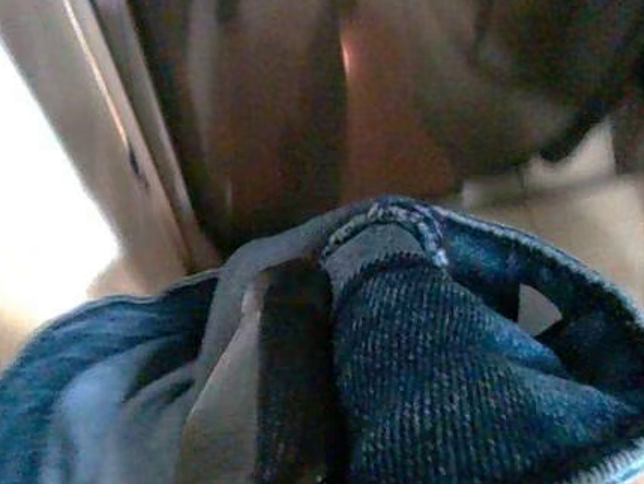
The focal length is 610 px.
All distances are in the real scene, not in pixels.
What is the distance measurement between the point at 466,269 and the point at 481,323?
0.026 m

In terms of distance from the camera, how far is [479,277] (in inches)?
3.72

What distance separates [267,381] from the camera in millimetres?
65

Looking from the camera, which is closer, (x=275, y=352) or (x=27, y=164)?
(x=275, y=352)

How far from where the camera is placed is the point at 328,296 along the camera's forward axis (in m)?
0.083

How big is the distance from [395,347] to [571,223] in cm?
86.7

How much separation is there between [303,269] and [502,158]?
775 mm

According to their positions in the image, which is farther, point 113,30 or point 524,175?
point 524,175

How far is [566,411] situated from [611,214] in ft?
2.917

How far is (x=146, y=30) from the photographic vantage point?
430 mm

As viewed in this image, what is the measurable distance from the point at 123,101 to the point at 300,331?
0.362 m

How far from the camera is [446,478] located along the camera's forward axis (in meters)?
0.056

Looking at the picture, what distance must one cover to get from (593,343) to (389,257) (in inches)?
1.08

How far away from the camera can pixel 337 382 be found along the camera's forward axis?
0.226 ft

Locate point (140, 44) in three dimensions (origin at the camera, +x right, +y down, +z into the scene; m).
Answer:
(-0.130, -0.141, 0.425)

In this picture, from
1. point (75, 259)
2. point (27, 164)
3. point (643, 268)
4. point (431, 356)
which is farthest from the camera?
point (643, 268)

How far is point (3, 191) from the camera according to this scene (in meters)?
0.262

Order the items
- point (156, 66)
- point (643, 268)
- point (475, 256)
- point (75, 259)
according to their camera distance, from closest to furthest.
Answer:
point (475, 256), point (75, 259), point (156, 66), point (643, 268)

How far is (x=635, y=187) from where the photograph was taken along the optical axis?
2.902ft

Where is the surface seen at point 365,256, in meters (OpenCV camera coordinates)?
(0.006, 0.002, 0.087)

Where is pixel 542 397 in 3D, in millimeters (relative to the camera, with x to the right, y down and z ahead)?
(22, 15, 63)

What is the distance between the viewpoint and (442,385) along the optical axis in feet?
0.205

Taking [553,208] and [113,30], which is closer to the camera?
[113,30]
